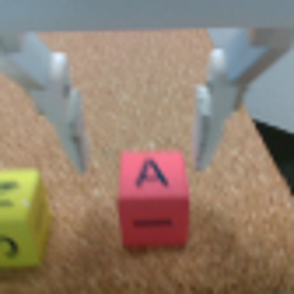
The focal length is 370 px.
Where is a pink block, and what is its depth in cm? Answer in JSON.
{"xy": [152, 197], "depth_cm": 16.7}
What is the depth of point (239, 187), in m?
0.217
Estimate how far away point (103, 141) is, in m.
0.257
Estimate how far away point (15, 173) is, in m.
0.180
